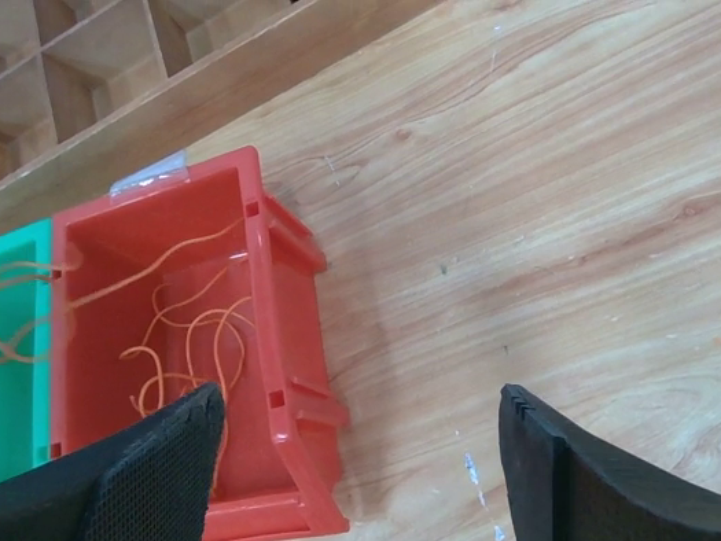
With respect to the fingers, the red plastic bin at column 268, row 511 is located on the left.
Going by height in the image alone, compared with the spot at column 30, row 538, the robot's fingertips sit higher.
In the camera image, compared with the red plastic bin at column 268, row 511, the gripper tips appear higher.
